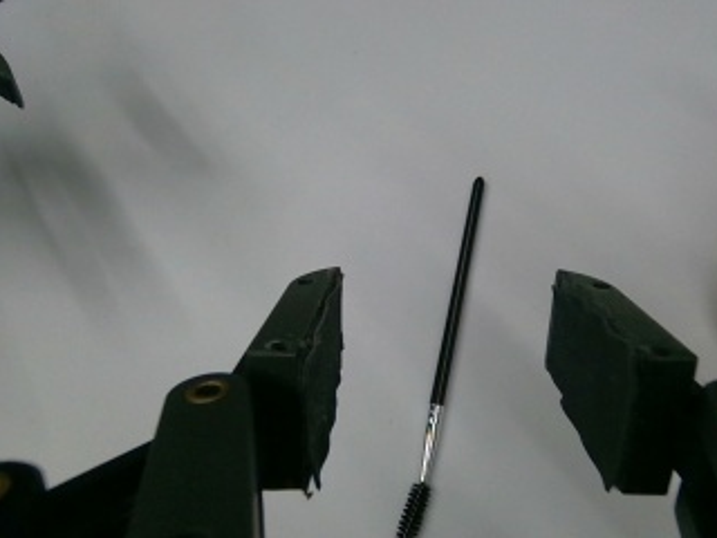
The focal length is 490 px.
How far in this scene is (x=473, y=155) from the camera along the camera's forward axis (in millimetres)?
247

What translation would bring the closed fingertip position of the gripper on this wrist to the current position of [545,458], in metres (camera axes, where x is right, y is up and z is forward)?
(0.052, -0.063, 0.066)

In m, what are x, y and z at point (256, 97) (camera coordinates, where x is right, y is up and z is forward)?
(-0.063, 0.107, 0.309)

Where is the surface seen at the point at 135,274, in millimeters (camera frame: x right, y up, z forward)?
(-118, -3, 268)

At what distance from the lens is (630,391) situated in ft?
0.227

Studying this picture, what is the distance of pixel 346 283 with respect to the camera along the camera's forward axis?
0.232 metres

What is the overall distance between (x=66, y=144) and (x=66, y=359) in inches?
6.13

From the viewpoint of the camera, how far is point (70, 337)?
26.0 centimetres

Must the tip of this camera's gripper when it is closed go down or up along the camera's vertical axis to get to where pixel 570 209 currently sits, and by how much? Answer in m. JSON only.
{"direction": "up", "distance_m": 0.036}

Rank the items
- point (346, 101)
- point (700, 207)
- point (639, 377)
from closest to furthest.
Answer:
point (639, 377) < point (700, 207) < point (346, 101)

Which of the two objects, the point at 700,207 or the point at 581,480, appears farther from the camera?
the point at 700,207

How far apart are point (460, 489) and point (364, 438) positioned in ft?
0.140

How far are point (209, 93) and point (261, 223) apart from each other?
116 millimetres

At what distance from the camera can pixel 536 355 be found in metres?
0.194

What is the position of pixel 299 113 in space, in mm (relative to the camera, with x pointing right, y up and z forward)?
(-35, 93, 293)

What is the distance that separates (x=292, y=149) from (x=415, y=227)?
9.3 centimetres

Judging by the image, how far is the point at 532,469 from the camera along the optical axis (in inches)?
6.95

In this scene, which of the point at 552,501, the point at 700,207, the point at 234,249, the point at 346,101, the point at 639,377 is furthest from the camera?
the point at 346,101

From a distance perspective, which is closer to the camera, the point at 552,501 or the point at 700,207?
the point at 552,501

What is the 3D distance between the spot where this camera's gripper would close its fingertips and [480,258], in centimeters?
11.6

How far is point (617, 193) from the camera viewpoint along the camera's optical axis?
0.217 m

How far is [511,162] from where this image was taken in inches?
9.42

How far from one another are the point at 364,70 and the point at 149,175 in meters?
0.144

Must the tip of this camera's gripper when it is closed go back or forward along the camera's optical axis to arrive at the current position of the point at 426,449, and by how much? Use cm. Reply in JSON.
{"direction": "forward", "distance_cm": 7.8}

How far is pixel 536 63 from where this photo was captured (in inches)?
10.41

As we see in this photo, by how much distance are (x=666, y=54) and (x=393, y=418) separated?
9.25 inches

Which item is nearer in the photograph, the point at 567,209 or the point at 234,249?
the point at 567,209
